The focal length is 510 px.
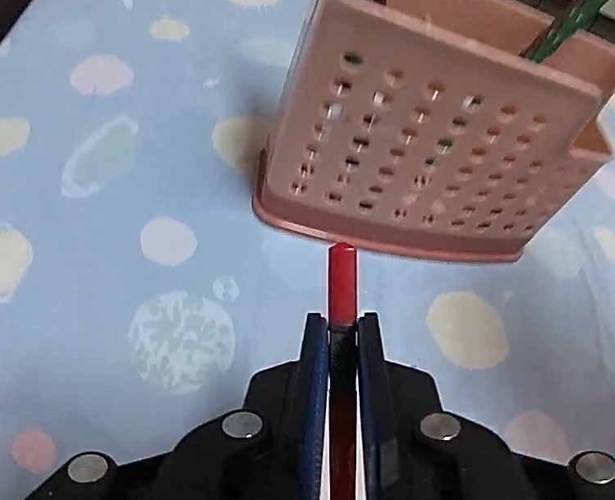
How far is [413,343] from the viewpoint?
269 millimetres

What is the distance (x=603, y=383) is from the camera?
28.4cm

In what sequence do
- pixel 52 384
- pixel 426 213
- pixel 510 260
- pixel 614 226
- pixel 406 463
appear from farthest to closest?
pixel 614 226 → pixel 510 260 → pixel 426 213 → pixel 52 384 → pixel 406 463

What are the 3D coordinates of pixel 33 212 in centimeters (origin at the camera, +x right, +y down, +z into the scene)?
(-14.7, -1.7, 24.1)

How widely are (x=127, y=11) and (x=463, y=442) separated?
0.40 meters

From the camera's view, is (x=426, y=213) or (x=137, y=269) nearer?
(x=137, y=269)

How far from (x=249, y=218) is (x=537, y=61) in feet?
0.60

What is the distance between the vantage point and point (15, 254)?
226 millimetres

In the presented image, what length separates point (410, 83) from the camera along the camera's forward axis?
0.660ft

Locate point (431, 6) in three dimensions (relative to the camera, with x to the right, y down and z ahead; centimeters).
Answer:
(6.2, -12.3, 23.0)

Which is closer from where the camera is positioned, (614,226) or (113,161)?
(113,161)

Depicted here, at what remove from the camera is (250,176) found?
0.30m

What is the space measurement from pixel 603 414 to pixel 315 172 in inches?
9.30

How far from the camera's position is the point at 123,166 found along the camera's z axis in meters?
0.28

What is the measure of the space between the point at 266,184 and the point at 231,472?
21.8 centimetres

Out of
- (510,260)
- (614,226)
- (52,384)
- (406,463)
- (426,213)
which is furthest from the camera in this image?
(614,226)

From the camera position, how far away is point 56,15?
0.34 metres

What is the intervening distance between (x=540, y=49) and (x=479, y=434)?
9.20 inches

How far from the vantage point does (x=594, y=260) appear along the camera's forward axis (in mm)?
347

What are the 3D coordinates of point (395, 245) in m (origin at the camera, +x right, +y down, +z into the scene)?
(0.052, -0.003, 0.299)

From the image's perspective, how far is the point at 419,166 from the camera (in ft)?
0.80

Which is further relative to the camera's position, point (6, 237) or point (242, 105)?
point (242, 105)

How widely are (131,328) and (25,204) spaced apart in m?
0.09
